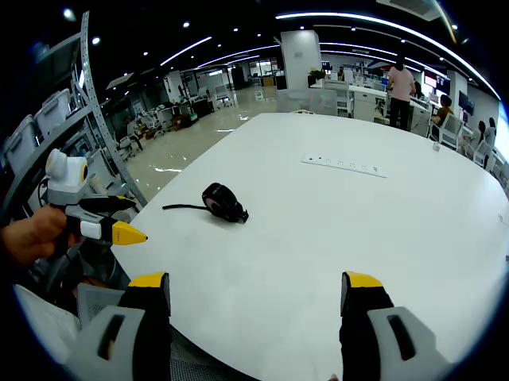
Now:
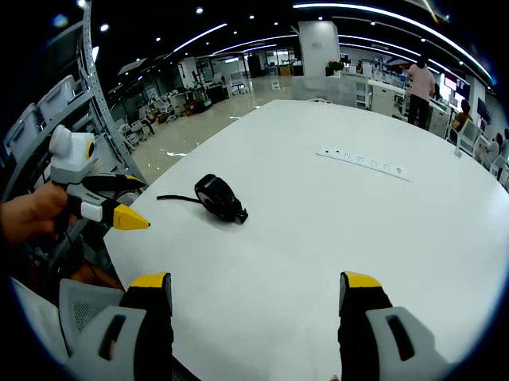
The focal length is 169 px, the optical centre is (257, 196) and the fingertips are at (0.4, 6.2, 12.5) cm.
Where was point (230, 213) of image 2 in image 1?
[234, 214]
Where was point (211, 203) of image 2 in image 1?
[217, 207]
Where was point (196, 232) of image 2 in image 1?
[202, 235]
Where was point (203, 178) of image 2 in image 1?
[210, 186]
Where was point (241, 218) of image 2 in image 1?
[243, 218]
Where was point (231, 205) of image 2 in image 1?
[235, 208]
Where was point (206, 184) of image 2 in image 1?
[213, 191]
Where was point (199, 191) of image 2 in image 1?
[206, 197]
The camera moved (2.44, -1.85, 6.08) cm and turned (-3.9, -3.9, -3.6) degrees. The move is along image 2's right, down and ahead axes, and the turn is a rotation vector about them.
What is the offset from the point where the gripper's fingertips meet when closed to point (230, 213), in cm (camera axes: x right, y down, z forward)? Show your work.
Match in image 1: (234, 214)
Lens distortion: small
With the camera's turn undone = (234, 214) rotated by (3.9, 3.9, 3.6) degrees = (245, 201)
Shift in x = 245 - 230 = 15 px
Pixels from centre = 245 - 257 = -12 px
Depth = (focal length × move right - pixels from centre × move ahead) / shift = (169 × 2.44 - (-12) × 6.08) / 15 = (412.36 - (-72.96)) / 15 = 485.32 / 15 = 32.4 cm
Right of the camera = (x - centre x) × depth / focal length = (230 - 257) × 32.4 / 169 = -5.2 cm
Down from the camera = (y - centre y) × depth / focal length = (213 - 196) × 32.4 / 169 = 3.3 cm
Offset = (right, down, depth) - fingertips = (-5.2, 3.3, 32.4) - (0.4, 6.2, 12.5) = (-5.6, -2.9, 19.9) cm
Would closing now pinch that exact spot? no
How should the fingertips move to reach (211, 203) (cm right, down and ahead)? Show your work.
Match in image 1: (217, 207)
Lens distortion: small
With the camera's turn undone = (217, 207) rotated by (3.9, 3.9, 3.6) degrees = (229, 193)
Shift in x = 229 - 211 = 18 px
Pixels from centre = 229 - 257 = -28 px
Depth = (focal length × move right - pixels from centre × move ahead) / shift = (169 × 2.44 - (-28) × 6.08) / 18 = (412.36 - (-170.24)) / 18 = 582.6 / 18 = 32.4 cm
Right of the camera ≈ -9.2 cm
Down from the camera ≈ 1.5 cm
Offset = (right, down, depth) - fingertips = (-9.2, 1.5, 32.4) - (0.4, 6.2, 12.5) = (-9.6, -4.7, 19.9) cm
Would closing now pinch that exact spot? no
